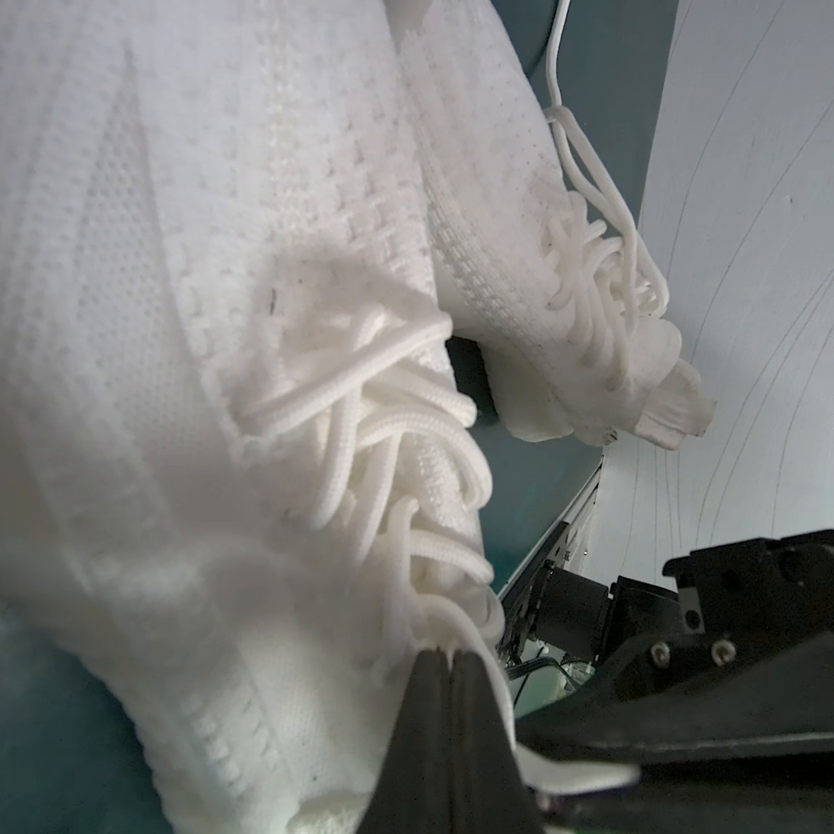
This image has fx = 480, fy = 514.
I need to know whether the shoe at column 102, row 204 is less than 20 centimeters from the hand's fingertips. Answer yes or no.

yes

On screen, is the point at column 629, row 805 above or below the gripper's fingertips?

below

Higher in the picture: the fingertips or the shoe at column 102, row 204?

the shoe at column 102, row 204

